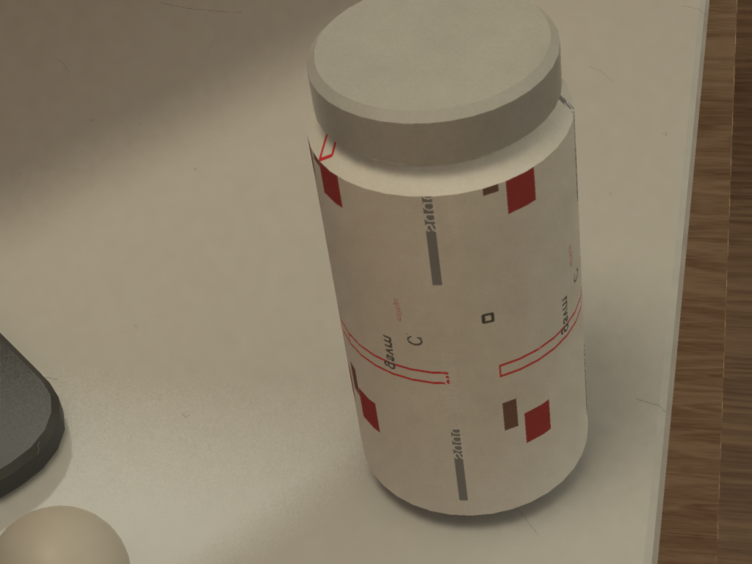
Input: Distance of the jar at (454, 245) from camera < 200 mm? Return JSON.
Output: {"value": false}
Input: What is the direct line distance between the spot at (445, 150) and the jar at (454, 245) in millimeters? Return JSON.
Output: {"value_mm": 25}
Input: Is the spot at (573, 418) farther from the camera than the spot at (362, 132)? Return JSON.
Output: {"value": true}
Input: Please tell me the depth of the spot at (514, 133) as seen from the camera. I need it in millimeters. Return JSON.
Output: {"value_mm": 347}
